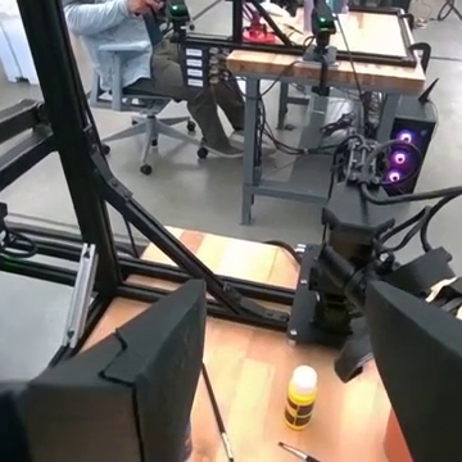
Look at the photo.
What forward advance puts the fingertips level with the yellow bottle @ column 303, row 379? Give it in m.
0.283 m
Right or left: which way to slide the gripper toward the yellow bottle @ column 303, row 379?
right
